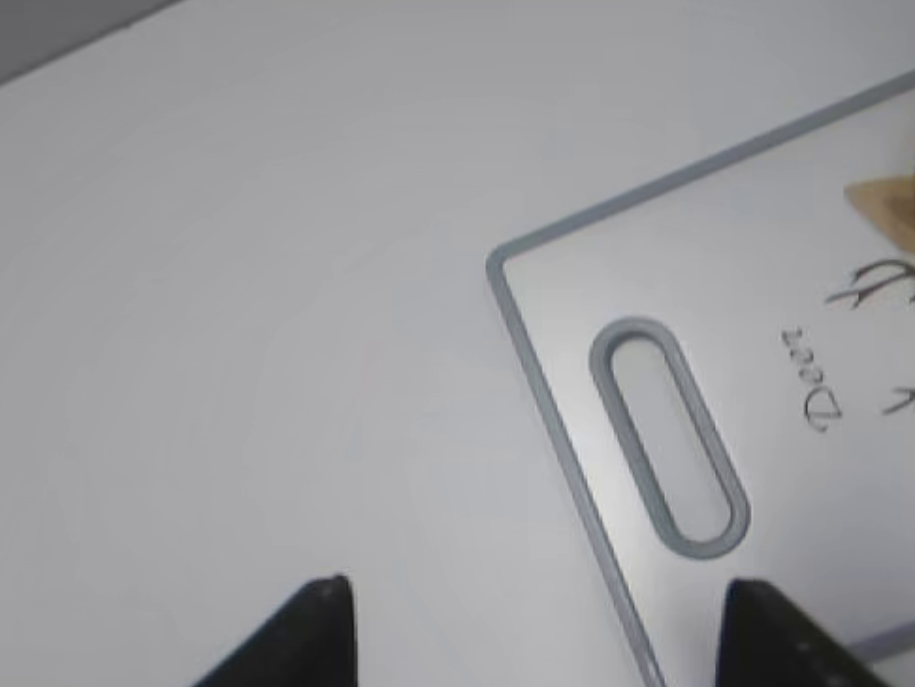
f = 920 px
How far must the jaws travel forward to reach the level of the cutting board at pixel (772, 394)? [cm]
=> about 26.7 centimeters
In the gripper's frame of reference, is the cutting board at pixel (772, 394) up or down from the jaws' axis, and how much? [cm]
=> 6.6 centimeters down
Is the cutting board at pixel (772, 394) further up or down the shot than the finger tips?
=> up
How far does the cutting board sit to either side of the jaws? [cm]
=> 10.6 centimeters right
